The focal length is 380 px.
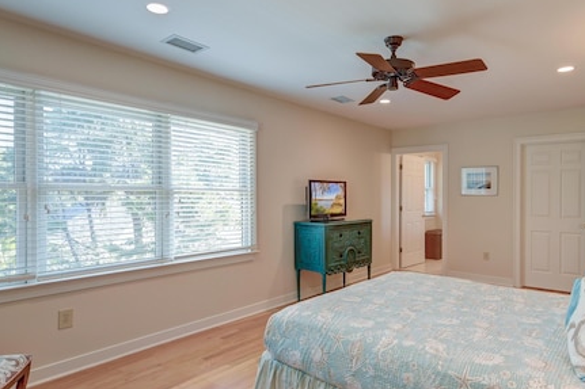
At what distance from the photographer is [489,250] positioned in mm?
5212

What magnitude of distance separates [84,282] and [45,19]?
180cm

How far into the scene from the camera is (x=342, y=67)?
3292 mm

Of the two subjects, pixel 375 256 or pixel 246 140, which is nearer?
pixel 246 140

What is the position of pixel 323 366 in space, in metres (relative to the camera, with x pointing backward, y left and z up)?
(-1.71, -0.15, -0.79)

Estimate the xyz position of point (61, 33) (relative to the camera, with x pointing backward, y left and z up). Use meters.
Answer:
(-2.79, 1.58, 1.12)

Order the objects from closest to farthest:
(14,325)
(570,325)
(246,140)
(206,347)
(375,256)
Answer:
1. (570,325)
2. (14,325)
3. (206,347)
4. (246,140)
5. (375,256)

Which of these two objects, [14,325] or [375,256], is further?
[375,256]

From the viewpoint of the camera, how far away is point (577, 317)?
4.54 feet

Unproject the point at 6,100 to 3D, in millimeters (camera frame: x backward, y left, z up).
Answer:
(-2605, 1823, 597)

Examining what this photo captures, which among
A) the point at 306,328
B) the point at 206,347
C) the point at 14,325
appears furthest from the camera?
the point at 206,347

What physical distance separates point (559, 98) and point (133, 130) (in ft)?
14.6

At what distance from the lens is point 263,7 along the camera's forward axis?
234 centimetres

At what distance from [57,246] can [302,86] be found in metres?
2.53

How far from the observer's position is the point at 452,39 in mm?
2664

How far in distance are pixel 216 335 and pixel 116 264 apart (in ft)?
3.49

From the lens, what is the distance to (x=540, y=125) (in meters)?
4.77

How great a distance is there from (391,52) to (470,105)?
7.41ft

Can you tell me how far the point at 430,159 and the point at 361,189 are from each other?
3.19 m

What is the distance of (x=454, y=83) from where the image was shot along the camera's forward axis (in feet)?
12.1

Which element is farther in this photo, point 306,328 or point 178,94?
point 178,94

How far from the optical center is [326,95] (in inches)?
165

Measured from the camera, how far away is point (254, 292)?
4.06 metres
